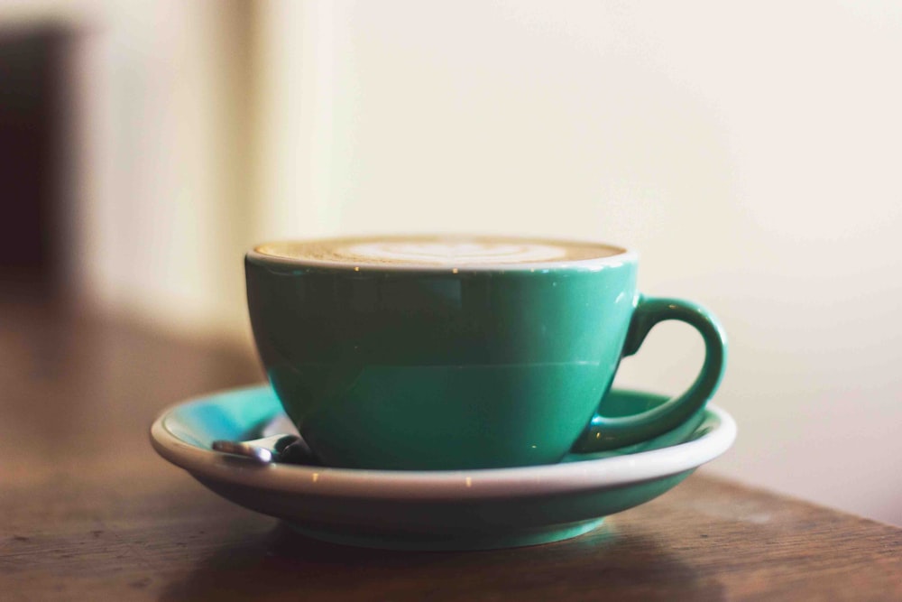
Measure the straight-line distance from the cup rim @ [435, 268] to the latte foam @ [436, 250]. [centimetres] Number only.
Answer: 5.2
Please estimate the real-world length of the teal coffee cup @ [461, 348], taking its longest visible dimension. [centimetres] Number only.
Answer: 11.7
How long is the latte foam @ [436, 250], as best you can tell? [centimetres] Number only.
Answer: 10.0
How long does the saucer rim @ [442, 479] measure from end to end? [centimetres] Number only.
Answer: 12.9
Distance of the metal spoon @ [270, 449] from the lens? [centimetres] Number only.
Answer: 36.8
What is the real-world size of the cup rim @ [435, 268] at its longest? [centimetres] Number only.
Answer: 9.8
